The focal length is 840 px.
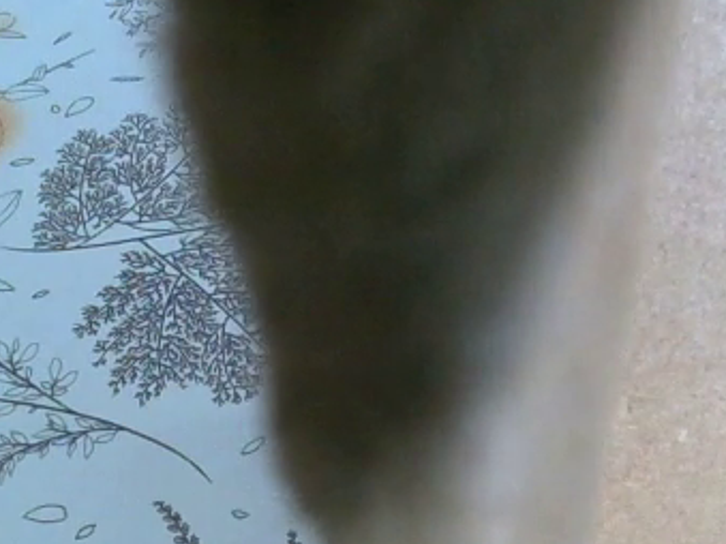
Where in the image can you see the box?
(427,247)

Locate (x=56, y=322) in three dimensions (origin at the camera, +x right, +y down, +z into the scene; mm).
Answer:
(-70, 12, 192)

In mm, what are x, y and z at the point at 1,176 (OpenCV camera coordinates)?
(-93, -24, 216)

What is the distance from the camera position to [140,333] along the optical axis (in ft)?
0.624

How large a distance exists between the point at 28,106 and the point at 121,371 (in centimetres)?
8.8

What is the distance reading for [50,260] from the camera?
201 millimetres

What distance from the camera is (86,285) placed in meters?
0.197

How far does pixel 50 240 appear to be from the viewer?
205mm

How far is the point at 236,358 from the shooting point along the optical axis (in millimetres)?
186

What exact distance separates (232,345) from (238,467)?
0.095ft

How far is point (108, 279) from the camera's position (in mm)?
198

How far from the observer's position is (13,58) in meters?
0.239

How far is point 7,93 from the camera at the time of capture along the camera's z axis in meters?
0.232
